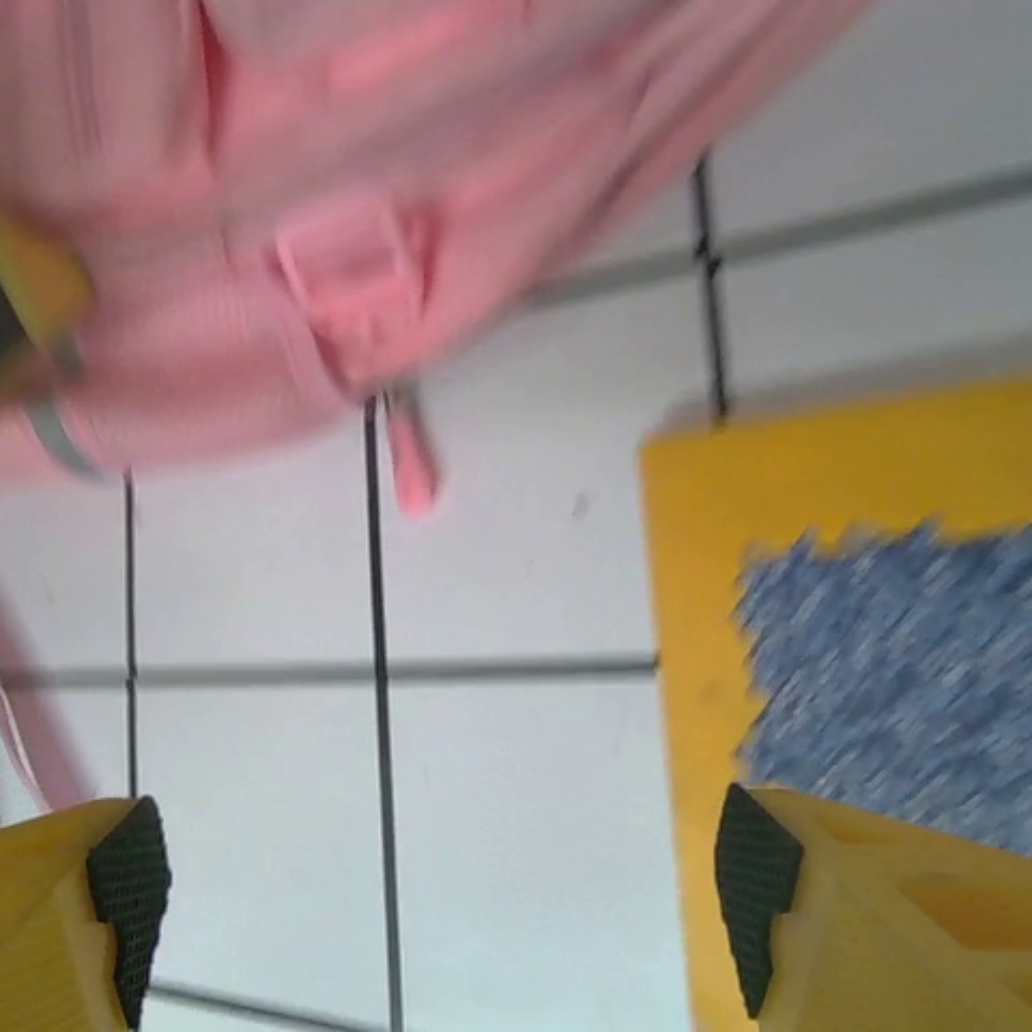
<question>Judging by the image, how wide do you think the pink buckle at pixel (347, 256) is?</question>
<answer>1.4 in</answer>
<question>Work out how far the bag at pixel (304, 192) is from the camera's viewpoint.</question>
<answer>8.6 in</answer>
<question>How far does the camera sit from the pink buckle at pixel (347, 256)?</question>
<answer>8.6 in</answer>
